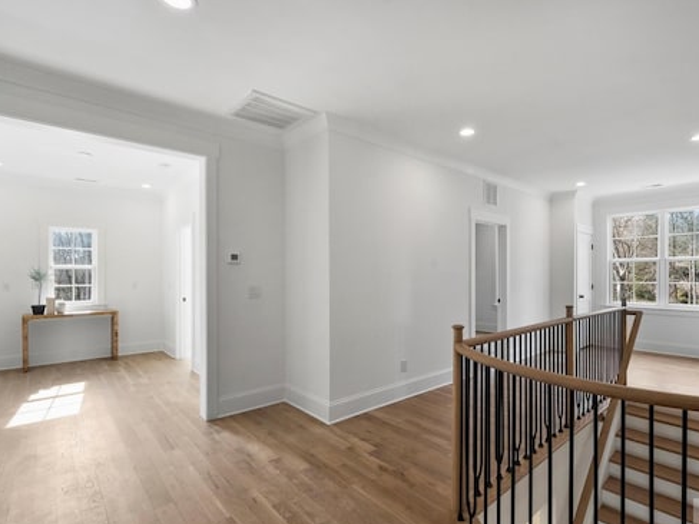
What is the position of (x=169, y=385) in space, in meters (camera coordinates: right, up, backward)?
(-2.17, -1.53, -4.76)

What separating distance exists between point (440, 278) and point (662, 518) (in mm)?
2982

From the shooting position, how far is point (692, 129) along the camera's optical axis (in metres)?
3.56

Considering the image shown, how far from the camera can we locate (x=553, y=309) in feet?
21.4

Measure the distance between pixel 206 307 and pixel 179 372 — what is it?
226cm

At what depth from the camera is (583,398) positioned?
11.6 feet

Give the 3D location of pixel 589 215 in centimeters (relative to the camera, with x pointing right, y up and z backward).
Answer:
(462, 89, -682)

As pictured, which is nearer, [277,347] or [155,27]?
[155,27]

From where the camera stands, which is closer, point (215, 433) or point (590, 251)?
point (215, 433)

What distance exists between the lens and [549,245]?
656 centimetres

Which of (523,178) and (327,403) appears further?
(523,178)

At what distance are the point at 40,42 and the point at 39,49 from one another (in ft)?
0.34

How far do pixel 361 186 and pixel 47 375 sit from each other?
4990 millimetres

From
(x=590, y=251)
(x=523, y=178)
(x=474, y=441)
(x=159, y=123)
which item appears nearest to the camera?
(x=474, y=441)

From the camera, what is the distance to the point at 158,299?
6.89 meters

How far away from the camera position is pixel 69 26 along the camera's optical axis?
2.44m

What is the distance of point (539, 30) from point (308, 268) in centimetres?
266

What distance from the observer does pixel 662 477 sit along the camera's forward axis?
2.92 metres

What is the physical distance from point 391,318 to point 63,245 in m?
5.46

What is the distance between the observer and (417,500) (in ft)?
7.43

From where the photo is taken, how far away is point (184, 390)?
180 inches

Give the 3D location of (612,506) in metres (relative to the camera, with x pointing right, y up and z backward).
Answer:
(2.34, -2.17, -3.04)

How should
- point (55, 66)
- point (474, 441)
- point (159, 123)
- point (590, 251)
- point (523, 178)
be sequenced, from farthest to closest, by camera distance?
point (590, 251), point (523, 178), point (159, 123), point (55, 66), point (474, 441)
